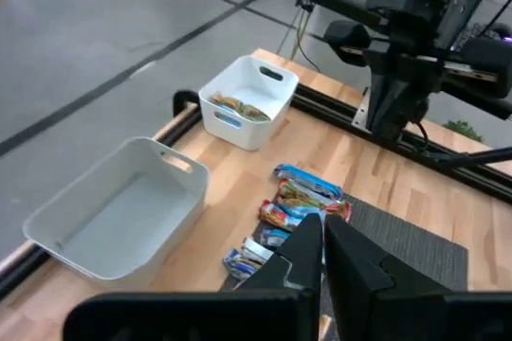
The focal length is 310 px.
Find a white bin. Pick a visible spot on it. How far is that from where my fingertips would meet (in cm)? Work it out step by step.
Where the fingertips would meet: pixel (323, 226), depth ~ 11.0 cm
White bin: pixel (112, 224), depth ~ 44.7 cm
Forward = object depth - fingertip depth = 44.7 - 11.0 = 33.7 cm
Right of the fingertips ~ -27.8 cm
Down from the fingertips ~ 5.5 cm
Straight-line distance = sqrt(forward**2 + right**2 + down**2) = sqrt(33.7**2 + (-27.8)**2 + 5.5**2) = 44.0 cm
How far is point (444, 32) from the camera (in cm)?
27.9
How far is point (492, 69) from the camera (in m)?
0.25
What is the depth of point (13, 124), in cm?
153.9
